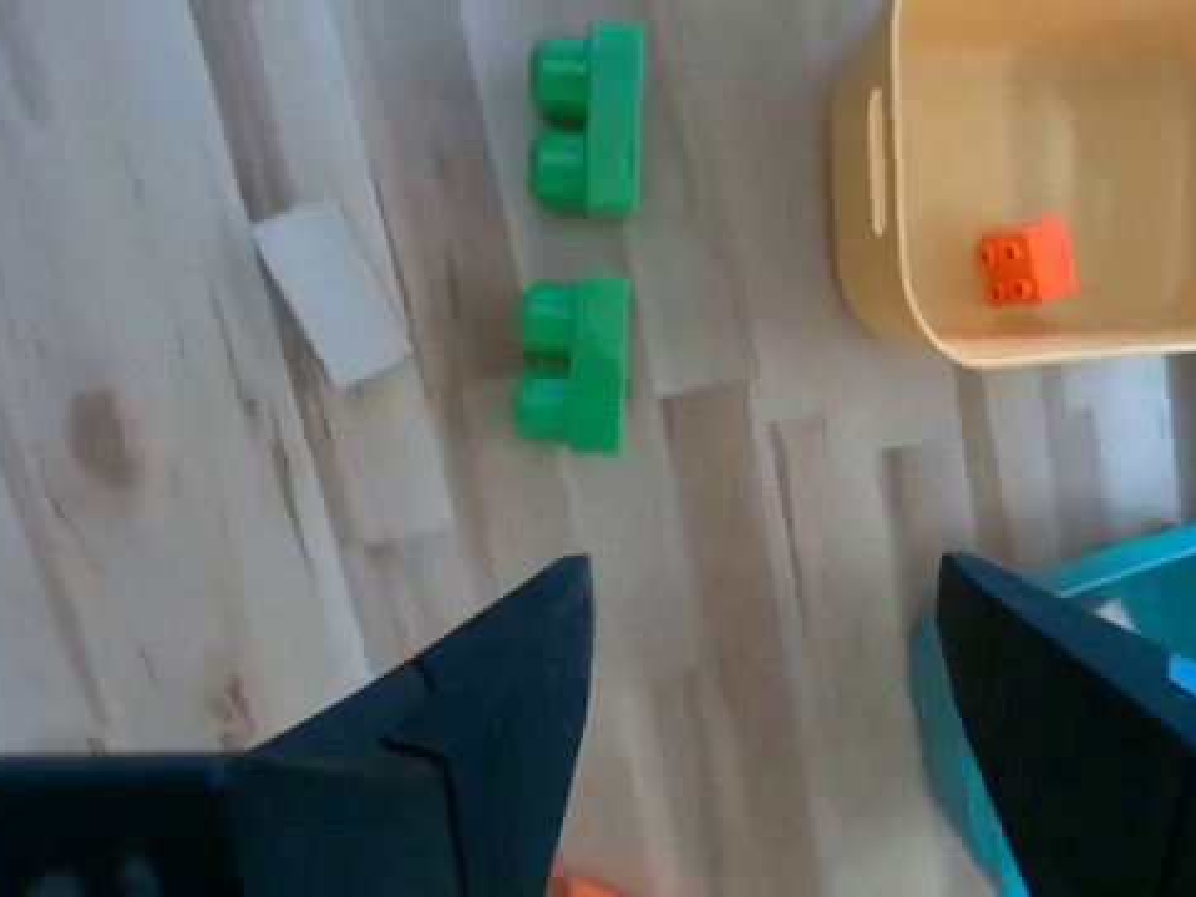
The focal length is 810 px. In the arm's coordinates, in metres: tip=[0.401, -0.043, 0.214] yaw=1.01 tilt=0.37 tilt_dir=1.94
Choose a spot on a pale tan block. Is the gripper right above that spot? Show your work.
Pale tan block: pixel (330, 290)
Going straight down, the gripper lands at: (596, 462)
Gap right in the image ≈ -0.094 m
Gap up in the image ≈ 0.064 m
Image right, in the arm's axes = (cos(yaw), sin(yaw)) = (cos(1.01), sin(1.01)) = (0.532, 0.847)
Image up, in the arm's axes = (-sin(yaw), cos(yaw)) = (-0.847, 0.532)
Move = gap right × image right + gap up × image up = -0.094 × (0.532, 0.847) + 0.064 × (-0.847, 0.532) = (-0.104, -0.046) m
Target = tip + move = (0.401, -0.043) + (-0.104, -0.046) = (0.297, -0.089) m
Distance to move = √((-0.104)² + (-0.046)²) = 0.114 m
Lined up (within 0.02 m)? 0.114 ≥ 0.02, so no
